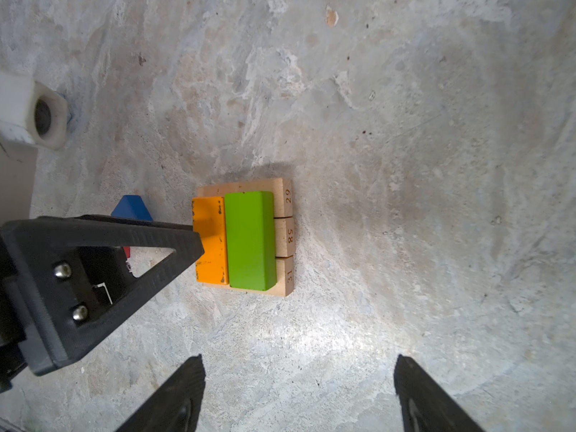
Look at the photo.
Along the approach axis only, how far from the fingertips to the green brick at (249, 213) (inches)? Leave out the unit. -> 3.2
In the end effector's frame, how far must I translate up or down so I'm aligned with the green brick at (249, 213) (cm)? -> 2.8 up
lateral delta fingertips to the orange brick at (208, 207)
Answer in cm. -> 6.0 left
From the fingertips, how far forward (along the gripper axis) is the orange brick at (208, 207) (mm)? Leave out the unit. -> 97
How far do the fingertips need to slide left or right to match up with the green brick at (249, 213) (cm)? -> 2.9 left
